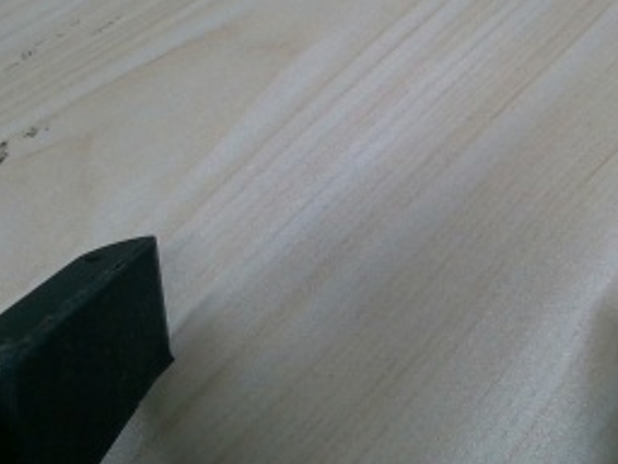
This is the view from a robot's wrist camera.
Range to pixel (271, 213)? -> Approximately 4.5in
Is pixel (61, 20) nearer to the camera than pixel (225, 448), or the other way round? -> Pixel (225, 448)
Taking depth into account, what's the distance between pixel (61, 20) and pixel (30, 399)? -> Approximately 4.6in
